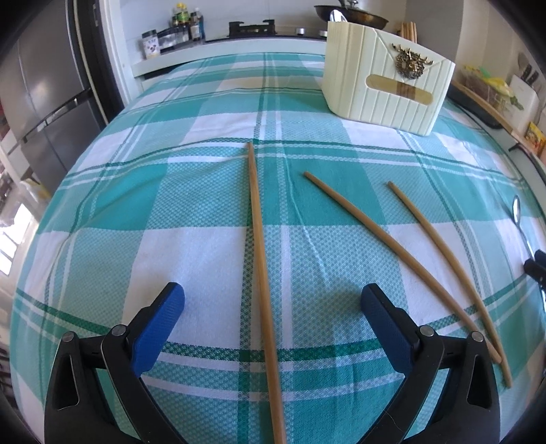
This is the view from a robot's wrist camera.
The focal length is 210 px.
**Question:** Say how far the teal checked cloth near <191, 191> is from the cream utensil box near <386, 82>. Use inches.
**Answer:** ~9.3 inches

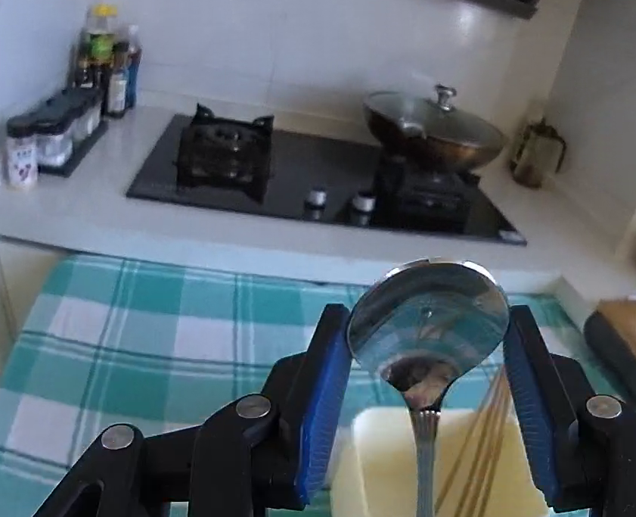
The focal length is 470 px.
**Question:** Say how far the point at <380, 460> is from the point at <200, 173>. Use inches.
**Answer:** ~24.1 inches

